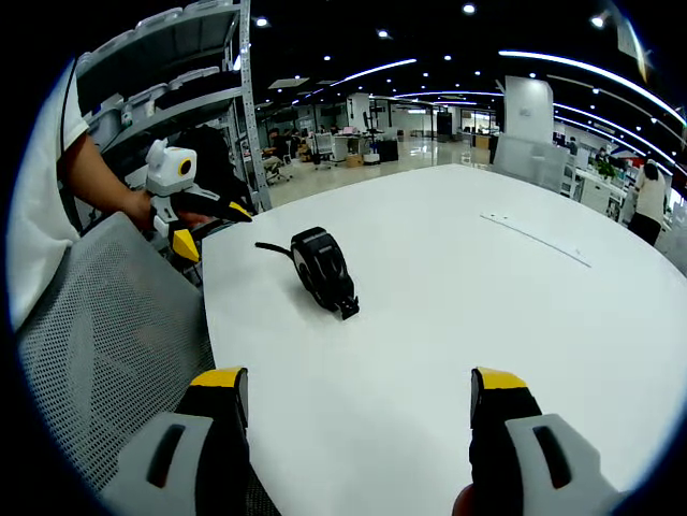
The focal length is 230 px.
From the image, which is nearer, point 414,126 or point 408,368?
point 408,368

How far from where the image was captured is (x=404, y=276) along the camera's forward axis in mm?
315

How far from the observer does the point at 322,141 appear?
15.312ft

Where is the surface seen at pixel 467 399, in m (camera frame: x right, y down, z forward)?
(0.103, 0.122, 0.161)

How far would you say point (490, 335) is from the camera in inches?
8.38

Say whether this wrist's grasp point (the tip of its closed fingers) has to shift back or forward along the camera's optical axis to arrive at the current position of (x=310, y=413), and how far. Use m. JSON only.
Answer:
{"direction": "forward", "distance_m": 0.043}

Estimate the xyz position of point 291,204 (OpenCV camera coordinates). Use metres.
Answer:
(-0.179, -0.171, 0.628)

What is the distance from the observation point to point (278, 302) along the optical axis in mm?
295

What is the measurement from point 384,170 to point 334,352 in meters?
4.18

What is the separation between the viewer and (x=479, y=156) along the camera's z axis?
4333 millimetres

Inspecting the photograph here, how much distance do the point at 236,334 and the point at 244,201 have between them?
906 mm

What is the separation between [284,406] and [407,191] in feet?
2.02

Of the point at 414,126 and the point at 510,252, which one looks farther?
the point at 414,126

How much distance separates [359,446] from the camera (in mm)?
141

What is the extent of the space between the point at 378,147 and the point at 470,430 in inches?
201.66

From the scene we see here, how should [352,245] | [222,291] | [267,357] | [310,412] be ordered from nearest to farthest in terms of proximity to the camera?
[310,412] < [267,357] < [222,291] < [352,245]

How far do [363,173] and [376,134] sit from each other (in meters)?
1.58

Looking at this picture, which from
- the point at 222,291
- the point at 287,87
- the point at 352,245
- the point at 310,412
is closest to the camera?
the point at 310,412

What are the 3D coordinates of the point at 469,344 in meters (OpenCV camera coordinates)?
(0.124, 0.086, 0.210)

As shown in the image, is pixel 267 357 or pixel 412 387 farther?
pixel 267 357

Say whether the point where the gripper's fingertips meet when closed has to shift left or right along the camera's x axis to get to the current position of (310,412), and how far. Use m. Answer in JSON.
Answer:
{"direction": "left", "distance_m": 0.042}

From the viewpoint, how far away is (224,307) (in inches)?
11.51

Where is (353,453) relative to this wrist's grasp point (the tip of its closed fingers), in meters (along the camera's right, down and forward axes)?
(-0.004, 0.089, 0.010)

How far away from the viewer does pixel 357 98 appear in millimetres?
4854

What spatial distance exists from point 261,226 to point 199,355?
36.7 cm

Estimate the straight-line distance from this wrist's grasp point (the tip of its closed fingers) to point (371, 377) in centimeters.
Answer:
8.5

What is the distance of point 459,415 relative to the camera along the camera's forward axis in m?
0.15
